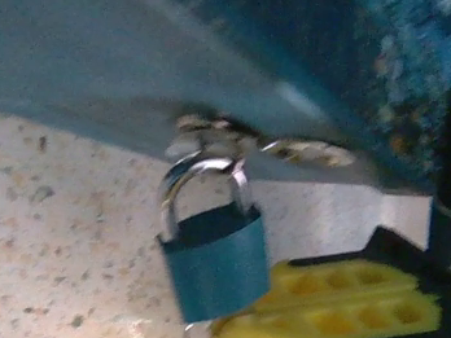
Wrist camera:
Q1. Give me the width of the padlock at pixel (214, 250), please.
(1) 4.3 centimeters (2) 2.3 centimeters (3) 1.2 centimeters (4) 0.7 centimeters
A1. (2)

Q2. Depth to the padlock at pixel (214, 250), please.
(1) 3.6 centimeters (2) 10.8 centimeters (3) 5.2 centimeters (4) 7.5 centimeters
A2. (2)

